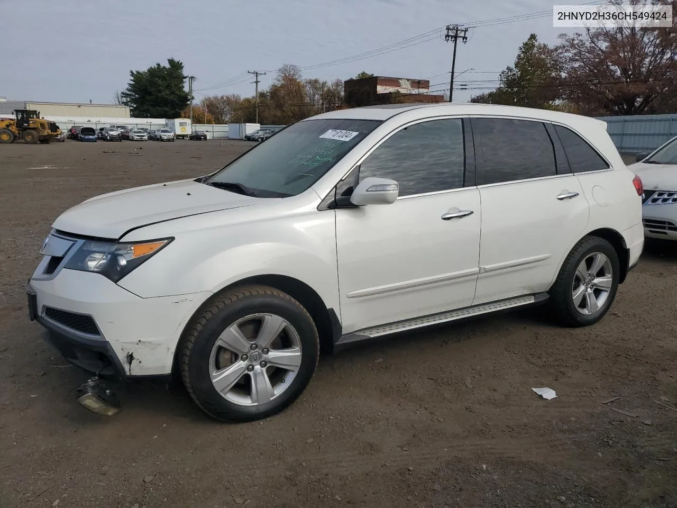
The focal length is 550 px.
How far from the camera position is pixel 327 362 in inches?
159

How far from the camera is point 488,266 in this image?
153 inches

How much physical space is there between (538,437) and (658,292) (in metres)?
3.52

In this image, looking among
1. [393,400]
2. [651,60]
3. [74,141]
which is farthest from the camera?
[74,141]

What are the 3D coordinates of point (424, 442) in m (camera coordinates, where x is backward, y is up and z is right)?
(-3.03, -1.04, 0.48)

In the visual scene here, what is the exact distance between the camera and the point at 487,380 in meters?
3.78

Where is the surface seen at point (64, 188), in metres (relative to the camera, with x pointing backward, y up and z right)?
(-14.41, 1.74, -7.24)

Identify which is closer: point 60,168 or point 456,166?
point 456,166

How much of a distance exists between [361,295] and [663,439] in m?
1.88

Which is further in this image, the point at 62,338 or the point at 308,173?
the point at 308,173

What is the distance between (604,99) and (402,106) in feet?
139

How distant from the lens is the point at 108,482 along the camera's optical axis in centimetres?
267

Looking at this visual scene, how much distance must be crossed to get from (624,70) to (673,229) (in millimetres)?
38476

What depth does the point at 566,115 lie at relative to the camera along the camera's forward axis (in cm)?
465

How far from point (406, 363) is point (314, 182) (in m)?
1.54

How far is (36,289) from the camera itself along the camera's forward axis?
311 cm

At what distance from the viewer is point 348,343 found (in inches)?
135

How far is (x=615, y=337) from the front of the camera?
451 cm

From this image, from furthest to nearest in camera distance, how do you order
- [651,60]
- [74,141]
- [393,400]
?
[74,141] > [651,60] > [393,400]

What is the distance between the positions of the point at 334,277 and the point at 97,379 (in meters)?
1.49

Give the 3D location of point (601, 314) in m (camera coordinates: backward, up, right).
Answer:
(-4.73, -0.52, 2.27)

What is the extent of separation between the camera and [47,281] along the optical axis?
9.95 feet

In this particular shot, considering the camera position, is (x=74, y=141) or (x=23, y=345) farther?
(x=74, y=141)
